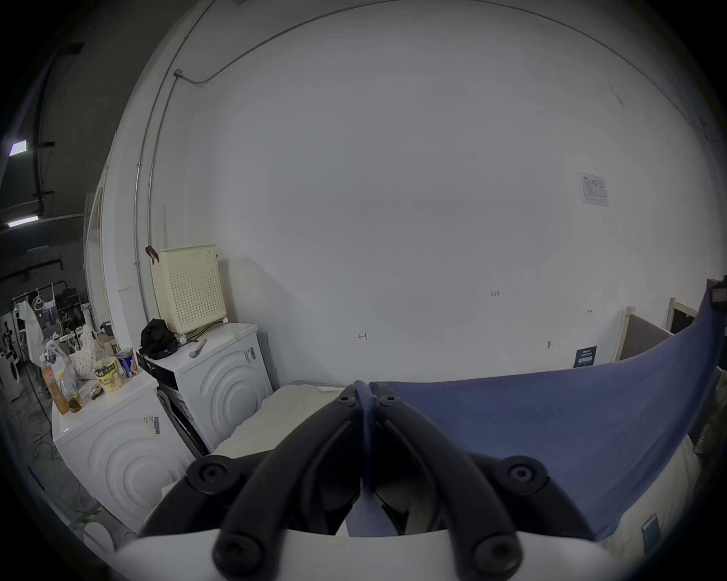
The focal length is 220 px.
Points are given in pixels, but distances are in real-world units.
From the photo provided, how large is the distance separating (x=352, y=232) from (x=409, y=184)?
34.2 centimetres

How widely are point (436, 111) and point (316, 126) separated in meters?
0.617

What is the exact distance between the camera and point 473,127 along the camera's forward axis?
719mm

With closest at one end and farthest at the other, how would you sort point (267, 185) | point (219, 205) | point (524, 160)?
point (524, 160) < point (267, 185) < point (219, 205)

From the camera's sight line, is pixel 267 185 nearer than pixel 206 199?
Yes

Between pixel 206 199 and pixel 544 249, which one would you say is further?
pixel 206 199

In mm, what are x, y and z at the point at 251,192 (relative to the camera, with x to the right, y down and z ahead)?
(-679, -600, 1107)

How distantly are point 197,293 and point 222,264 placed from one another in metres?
0.389

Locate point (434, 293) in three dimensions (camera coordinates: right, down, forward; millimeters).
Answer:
(316, 9, 933)

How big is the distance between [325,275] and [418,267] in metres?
0.454

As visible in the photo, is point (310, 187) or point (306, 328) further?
point (306, 328)

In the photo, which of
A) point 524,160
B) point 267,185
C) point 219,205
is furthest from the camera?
point 219,205

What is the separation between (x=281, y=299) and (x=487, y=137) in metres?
1.359

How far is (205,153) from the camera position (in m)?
1.178

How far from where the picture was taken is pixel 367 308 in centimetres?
104.0

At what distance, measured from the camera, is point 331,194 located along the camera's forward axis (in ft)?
3.207

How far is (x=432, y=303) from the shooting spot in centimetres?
94.5

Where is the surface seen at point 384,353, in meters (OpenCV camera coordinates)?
(0.106, 0.313, 1.059)

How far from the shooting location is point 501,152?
28.07 inches

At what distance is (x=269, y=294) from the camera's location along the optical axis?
3.939 feet

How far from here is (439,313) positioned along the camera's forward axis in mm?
944

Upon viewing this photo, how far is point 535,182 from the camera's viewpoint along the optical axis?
0.695 metres

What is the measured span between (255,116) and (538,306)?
77.87 inches
